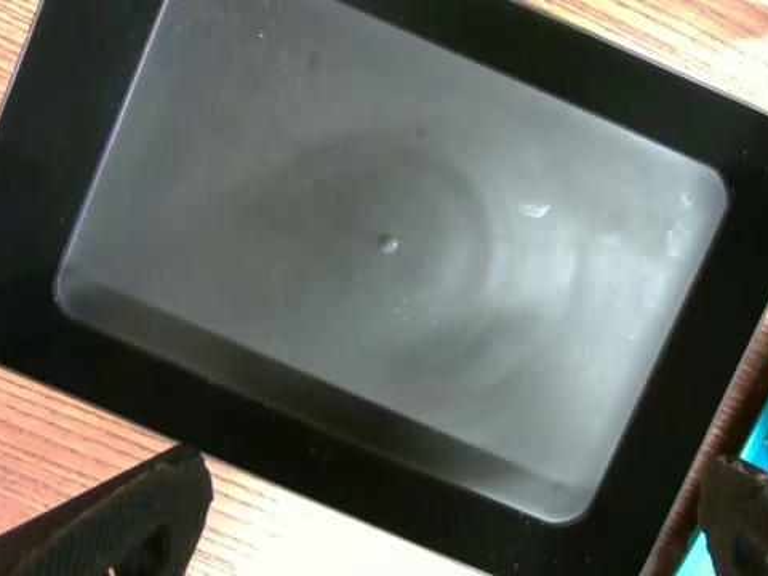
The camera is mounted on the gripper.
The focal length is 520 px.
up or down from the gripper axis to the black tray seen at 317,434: down
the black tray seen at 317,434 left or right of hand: left
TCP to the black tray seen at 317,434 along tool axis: 10.3 cm
